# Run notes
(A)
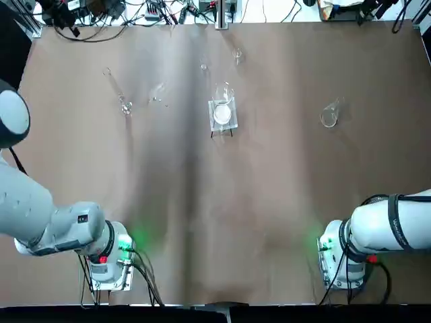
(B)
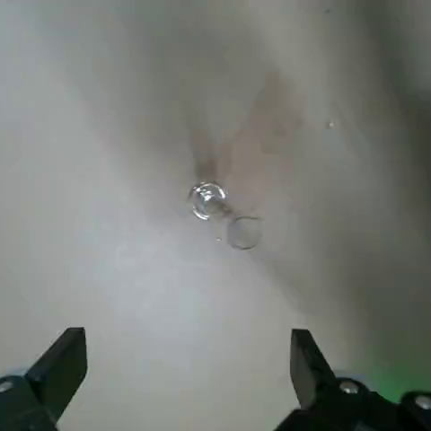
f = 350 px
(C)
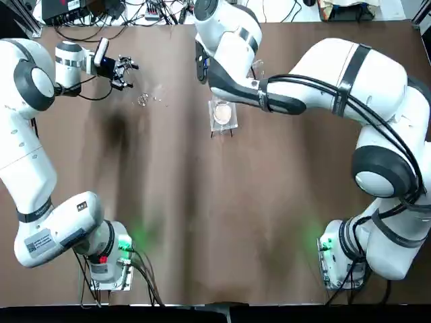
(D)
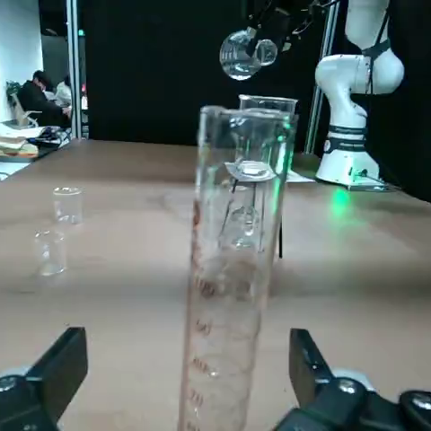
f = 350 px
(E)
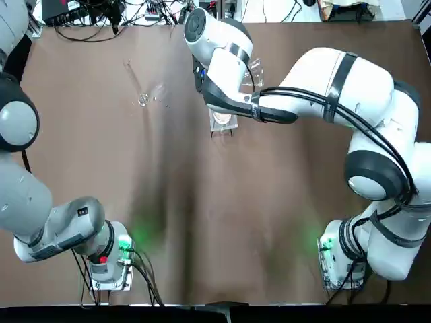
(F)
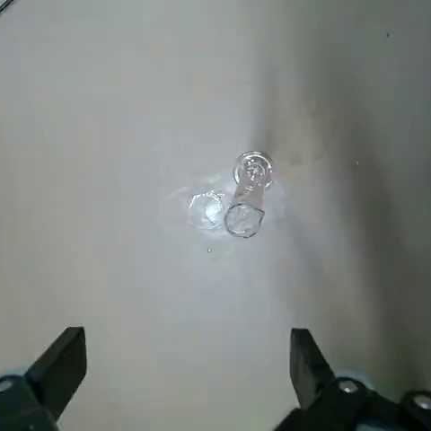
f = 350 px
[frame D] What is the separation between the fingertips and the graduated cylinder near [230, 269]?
It's 0.035 meters.

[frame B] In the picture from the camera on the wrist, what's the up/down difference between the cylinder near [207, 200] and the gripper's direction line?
Shift 0.032 meters up to line up.

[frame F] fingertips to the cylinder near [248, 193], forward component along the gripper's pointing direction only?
About 0.372 meters.

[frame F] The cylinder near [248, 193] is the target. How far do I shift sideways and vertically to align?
About 0.060 meters right and 0.044 meters up.

